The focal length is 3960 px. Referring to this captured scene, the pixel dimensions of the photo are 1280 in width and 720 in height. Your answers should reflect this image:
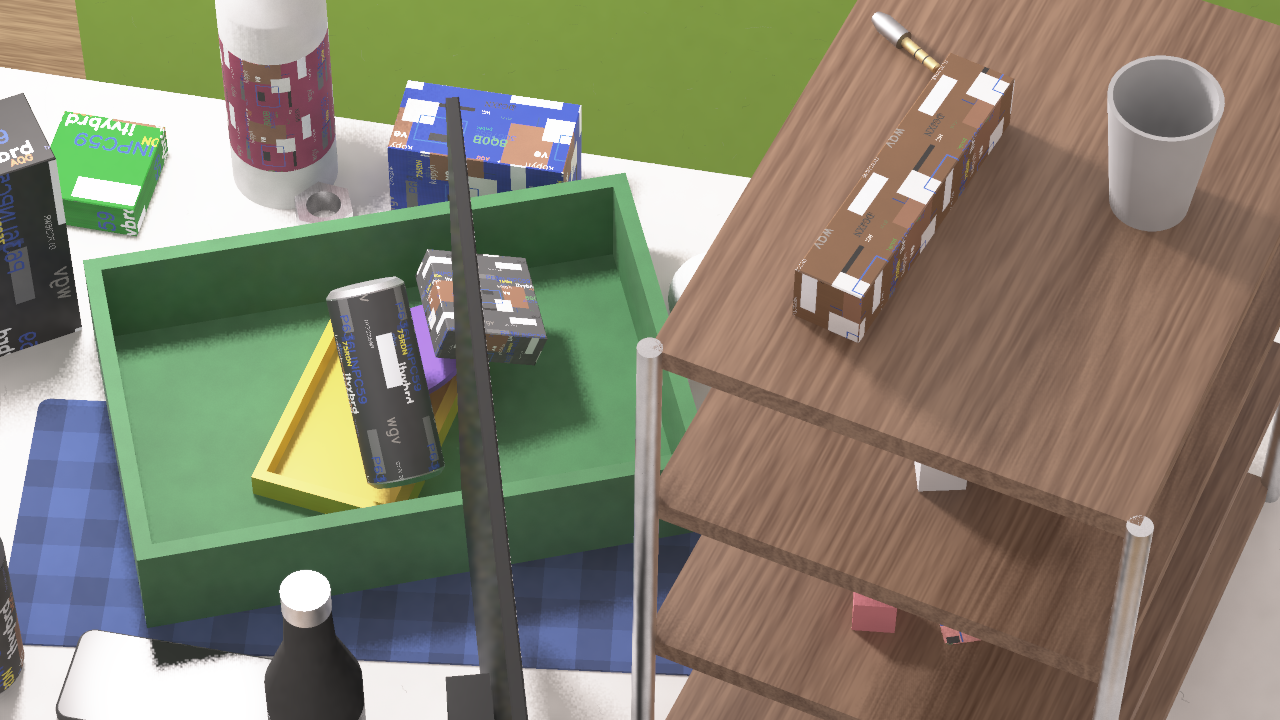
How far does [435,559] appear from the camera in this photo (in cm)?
261.8

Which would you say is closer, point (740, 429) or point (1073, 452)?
point (1073, 452)

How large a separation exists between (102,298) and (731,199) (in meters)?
0.466

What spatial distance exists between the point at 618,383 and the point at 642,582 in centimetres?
39.0

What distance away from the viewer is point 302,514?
2.662m

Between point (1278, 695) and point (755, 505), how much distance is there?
0.463m

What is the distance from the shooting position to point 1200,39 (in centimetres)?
235.8

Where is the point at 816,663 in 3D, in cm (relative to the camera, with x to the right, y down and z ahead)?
(10.7, 18.4, 240.9)

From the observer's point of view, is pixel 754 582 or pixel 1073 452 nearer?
pixel 1073 452

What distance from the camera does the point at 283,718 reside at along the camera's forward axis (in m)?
2.405

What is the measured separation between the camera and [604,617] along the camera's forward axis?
261.5 centimetres

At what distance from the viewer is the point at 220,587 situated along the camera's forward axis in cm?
258.9

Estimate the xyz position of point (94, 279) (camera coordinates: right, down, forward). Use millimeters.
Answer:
(-371, -55, 2696)

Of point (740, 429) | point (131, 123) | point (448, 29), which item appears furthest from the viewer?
point (448, 29)

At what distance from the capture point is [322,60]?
275.1cm

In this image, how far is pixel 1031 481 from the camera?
214.8 centimetres

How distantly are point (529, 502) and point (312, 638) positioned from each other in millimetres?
275
